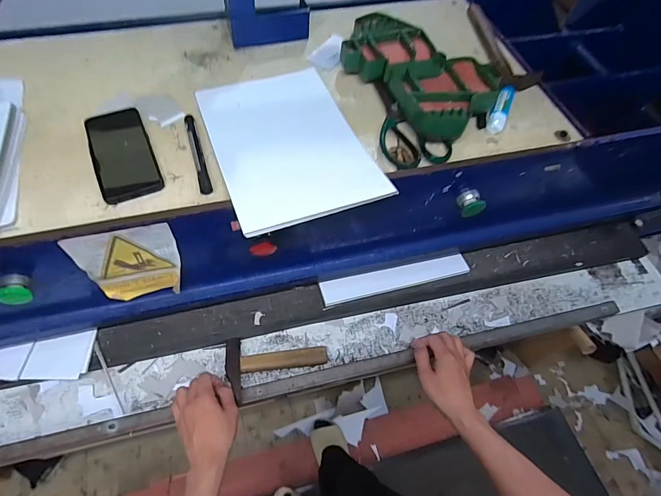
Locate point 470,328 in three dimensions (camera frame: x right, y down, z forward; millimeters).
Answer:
(256, 150, 715)

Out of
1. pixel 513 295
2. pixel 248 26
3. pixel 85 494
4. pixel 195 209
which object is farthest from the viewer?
pixel 85 494

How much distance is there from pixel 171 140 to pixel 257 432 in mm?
1277

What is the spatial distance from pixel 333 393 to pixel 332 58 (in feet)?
4.229

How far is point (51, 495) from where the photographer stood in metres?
1.289

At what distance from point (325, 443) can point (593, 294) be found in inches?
37.47

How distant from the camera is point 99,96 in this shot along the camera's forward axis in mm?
565

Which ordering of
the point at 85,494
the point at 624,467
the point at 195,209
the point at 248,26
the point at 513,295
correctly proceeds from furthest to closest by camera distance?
the point at 624,467 → the point at 85,494 → the point at 513,295 → the point at 248,26 → the point at 195,209

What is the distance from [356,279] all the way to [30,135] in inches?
22.17

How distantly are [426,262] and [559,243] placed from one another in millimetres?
271

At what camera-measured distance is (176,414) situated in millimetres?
551

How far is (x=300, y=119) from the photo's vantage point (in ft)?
1.852

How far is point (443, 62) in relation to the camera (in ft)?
2.033

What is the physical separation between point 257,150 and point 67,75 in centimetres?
34.5

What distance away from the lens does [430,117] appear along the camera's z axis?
0.539 metres

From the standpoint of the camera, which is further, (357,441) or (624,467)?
(624,467)

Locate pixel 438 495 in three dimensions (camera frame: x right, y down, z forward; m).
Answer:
(0.364, 0.846, 1.303)

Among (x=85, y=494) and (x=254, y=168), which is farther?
(x=85, y=494)

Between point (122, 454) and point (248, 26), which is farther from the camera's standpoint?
point (122, 454)

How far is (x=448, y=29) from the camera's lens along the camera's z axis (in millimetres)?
728

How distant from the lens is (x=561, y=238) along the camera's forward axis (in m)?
0.800

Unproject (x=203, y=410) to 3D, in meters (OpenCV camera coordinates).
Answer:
(-0.183, 0.234, 0.530)

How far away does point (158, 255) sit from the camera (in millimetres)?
512
